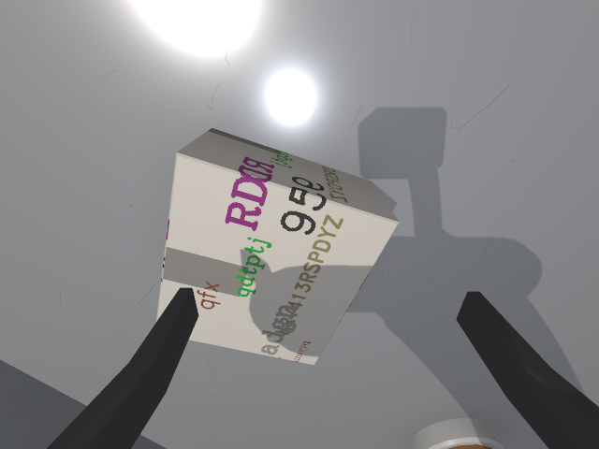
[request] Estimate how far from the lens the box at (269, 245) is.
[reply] about 117 mm
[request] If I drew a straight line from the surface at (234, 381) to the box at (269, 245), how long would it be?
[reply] about 194 mm
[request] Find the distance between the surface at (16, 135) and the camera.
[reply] about 140 mm
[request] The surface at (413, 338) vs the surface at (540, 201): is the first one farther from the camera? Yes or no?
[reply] yes
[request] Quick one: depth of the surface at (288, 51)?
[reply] about 124 mm
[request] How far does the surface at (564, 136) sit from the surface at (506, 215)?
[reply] about 49 mm
